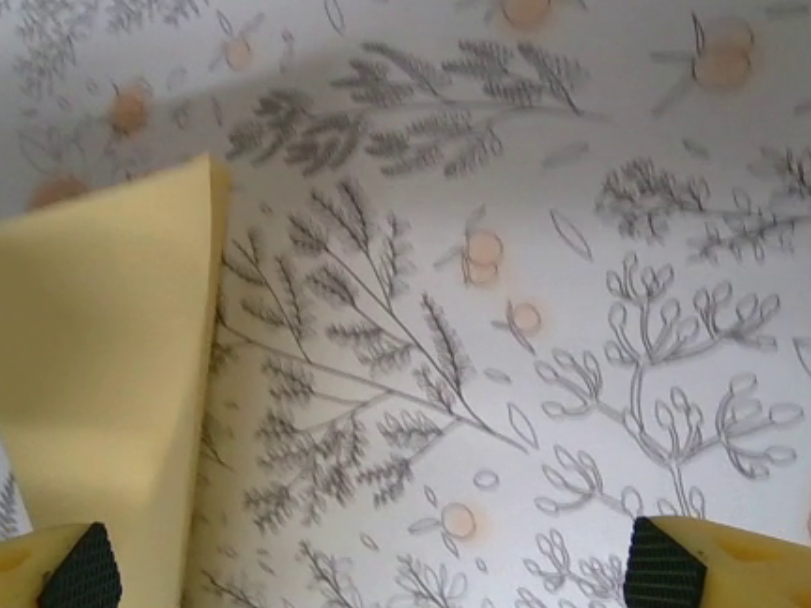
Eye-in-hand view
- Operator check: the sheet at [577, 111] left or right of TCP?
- Right.
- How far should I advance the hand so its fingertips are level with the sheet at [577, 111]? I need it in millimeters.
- Around 102 millimeters forward.
